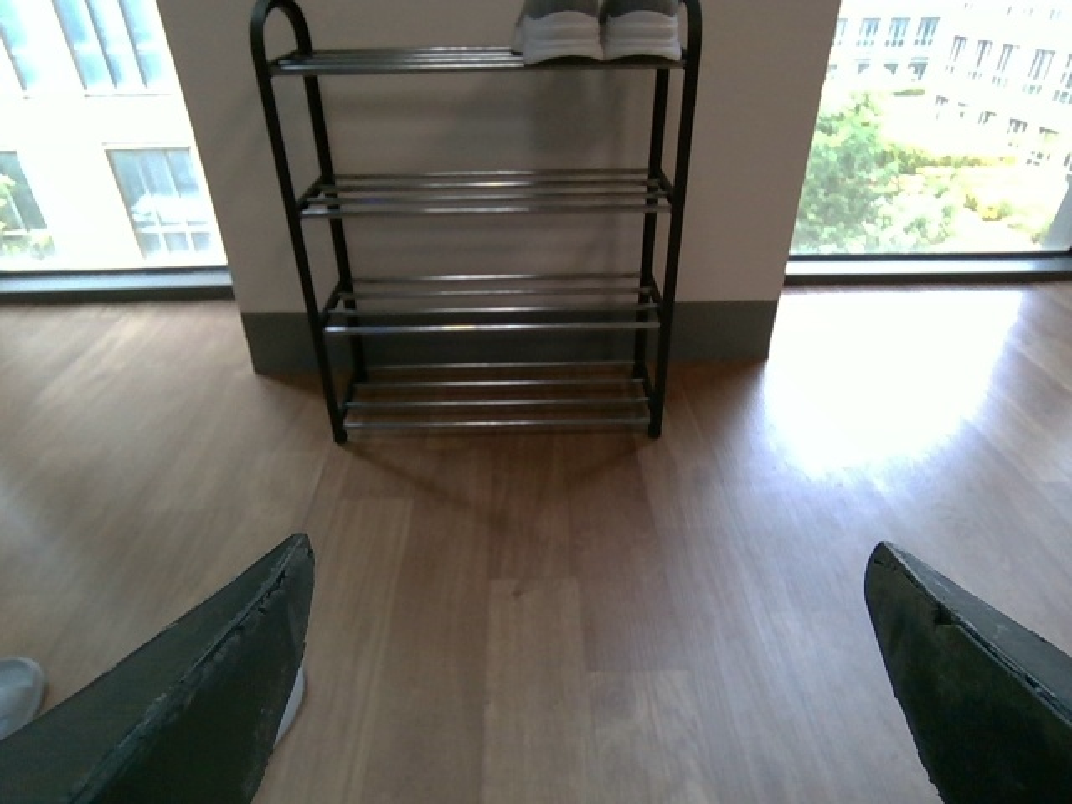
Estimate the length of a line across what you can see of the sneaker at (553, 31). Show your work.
Physical size ≈ 8.7 cm
Edge pixels: (516, 31), (598, 31)
Size in the image = 598 − 516 = 82 px
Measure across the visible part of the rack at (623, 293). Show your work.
Physical size ≈ 48.4 cm
Edge pixels: (288, 221), (682, 221)
Size in the image = 682 − 288 = 394 px
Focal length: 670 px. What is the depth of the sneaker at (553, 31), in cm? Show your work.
Distance from the camera = focal length × physical size / size in the image = 670 × 8.7 / 82 = 71.1 cm
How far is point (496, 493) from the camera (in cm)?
88.1
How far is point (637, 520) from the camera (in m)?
0.840
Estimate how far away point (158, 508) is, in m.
0.852
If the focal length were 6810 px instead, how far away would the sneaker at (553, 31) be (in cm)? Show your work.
Distance from the camera = focal length × physical size / size in the image = 6810 × 8.7 / 82 = 722.5 cm
